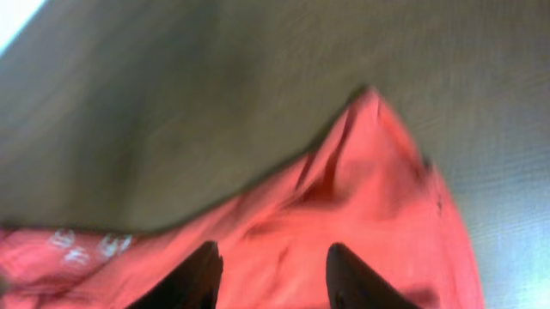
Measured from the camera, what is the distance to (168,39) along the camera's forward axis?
11.82 inches

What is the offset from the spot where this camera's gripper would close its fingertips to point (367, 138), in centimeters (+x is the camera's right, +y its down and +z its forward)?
(7.9, -4.7, 13.6)

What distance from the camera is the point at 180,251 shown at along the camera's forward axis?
318mm

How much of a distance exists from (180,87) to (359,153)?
198 millimetres

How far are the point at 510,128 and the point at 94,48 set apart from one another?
17.00 inches

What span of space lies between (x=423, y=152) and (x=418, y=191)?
0.032 meters

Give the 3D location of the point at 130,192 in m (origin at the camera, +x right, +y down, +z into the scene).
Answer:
(-0.175, 0.048, 0.342)

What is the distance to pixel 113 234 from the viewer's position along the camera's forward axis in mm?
360

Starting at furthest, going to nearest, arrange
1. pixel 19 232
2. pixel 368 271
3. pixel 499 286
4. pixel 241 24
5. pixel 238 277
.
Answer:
pixel 19 232 → pixel 238 277 → pixel 241 24 → pixel 499 286 → pixel 368 271

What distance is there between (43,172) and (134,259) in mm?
206

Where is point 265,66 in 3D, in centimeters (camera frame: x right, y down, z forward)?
(-0.6, -8.1, 26.0)

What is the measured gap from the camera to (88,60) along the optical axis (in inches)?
13.80

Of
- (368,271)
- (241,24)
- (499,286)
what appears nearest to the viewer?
(368,271)

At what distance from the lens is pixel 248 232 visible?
281 mm

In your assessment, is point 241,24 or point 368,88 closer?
point 368,88

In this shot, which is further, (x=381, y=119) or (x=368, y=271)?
(x=381, y=119)

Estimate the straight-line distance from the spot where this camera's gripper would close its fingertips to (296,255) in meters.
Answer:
0.181

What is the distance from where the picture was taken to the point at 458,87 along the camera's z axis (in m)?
0.204

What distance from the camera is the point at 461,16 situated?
0.653ft

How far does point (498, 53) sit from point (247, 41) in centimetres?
19.8

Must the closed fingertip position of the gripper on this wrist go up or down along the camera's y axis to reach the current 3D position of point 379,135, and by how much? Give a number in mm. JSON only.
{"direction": "up", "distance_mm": 50}

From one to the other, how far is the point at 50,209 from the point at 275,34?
413 millimetres

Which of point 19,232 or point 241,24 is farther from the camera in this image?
point 19,232

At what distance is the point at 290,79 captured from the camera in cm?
25.2

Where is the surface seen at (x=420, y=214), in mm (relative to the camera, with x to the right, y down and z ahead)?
(118, 48, 220)

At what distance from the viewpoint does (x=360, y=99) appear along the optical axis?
0.756 ft

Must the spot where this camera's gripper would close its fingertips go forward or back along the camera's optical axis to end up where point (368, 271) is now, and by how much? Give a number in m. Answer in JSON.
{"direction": "back", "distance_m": 0.024}
